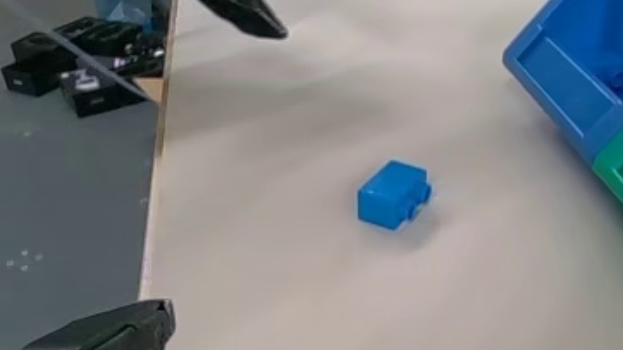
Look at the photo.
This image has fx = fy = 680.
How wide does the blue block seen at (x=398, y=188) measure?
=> Best guess: 3.2 centimetres.
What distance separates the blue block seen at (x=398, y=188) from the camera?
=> Its depth is about 29.2 centimetres.
